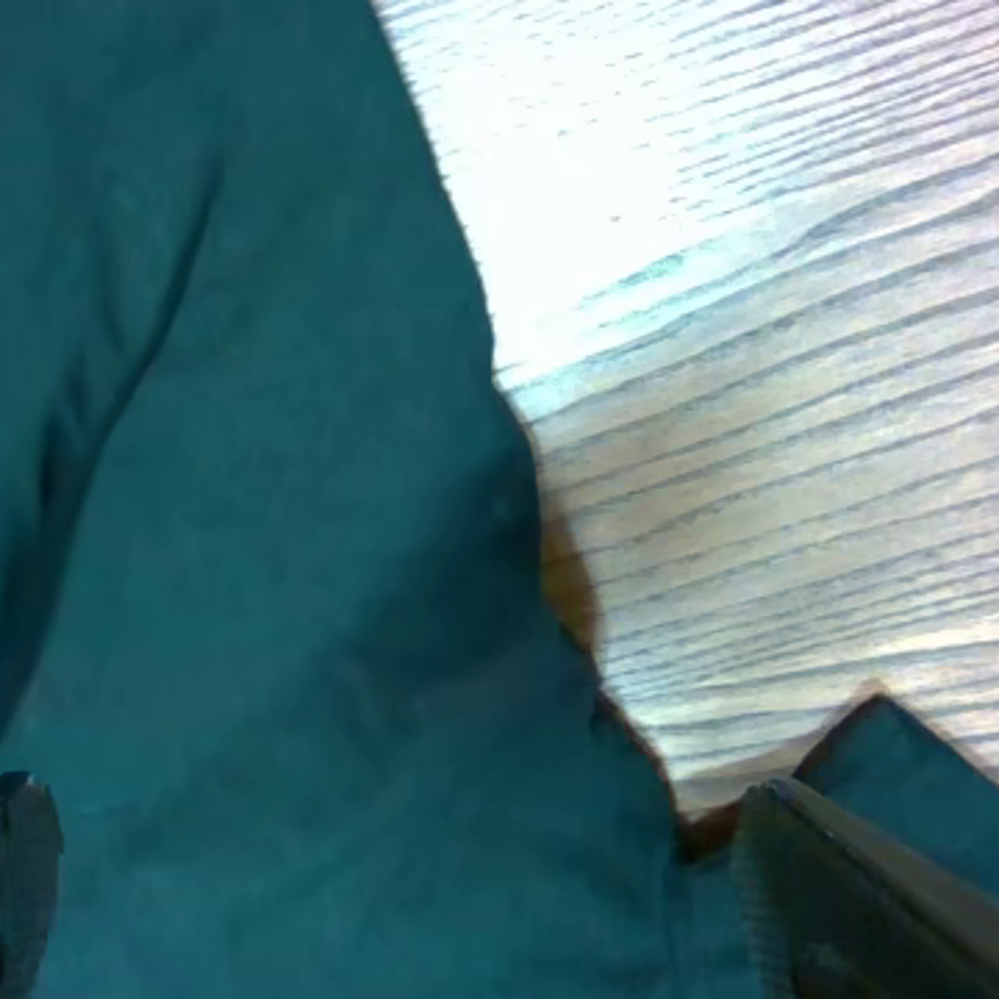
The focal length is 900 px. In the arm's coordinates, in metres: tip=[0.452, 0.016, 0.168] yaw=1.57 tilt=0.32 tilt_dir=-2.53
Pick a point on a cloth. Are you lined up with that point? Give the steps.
Cloth: at (109, 550)
Going straight down, the gripper lands at: (508, 519)
Offset right in the image ≈ -0.126 m
Offset up in the image ≈ -0.016 m
Image right, in the arm's axes = (cos(yaw), sin(yaw)) = (cos(1.57), sin(1.57)) = (0.001, 1.000)
Image up, in the arm's axes = (-sin(yaw), cos(yaw)) = (-1.000, 0.001)
Move = offset right × image right + offset up × image up = -0.126 × (0.001, 1.000) + (-0.016) × (-1.000, 0.001) = (0.016, -0.126) m
New position = tip + move = (0.452, 0.016) + (0.016, -0.126) = (0.468, -0.110) m
Length of the move = √(0.016² + (-0.126)²) = 0.127 m
Lined up (within 0.02 m)? 0.127 ≥ 0.02, so no
